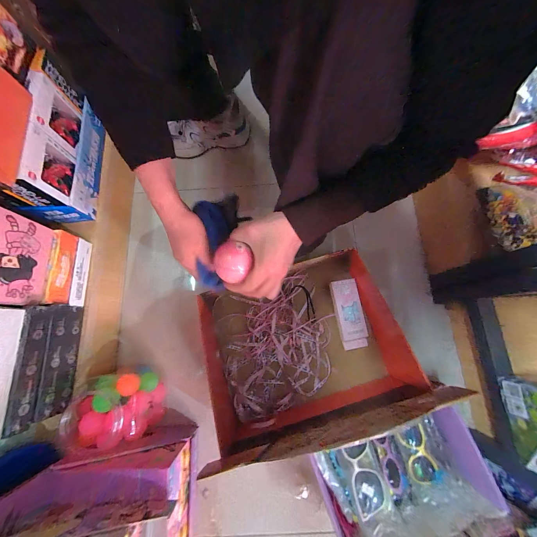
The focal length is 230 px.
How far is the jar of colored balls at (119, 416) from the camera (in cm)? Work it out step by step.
Endpoints: (59, 428), (166, 392)
Physical span ≈ 22.6 cm
Apparent span = √((166 − 59)² + (428 − 392)²) = 113 px
Depth = focal length × physical span / apparent span = 230 × 22.6 / 113 = 46.0 cm
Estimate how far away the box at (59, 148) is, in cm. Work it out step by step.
Endpoints: (42, 50), (42, 219)
Physical span ≈ 35.1 cm
Apparent span = 219 − 50 = 169 px
Depth = focal length × physical span / apparent span = 230 × 35.1 / 169 = 47.8 cm
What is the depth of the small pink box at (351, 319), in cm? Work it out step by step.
Endpoints: (341, 280), (358, 348)
Physical span ≈ 16.8 cm
Apparent span = √((358 − 341)² + (348 − 280)²) = 70 px
Depth = focal length × physical span / apparent span = 230 × 16.8 / 70 = 55.2 cm
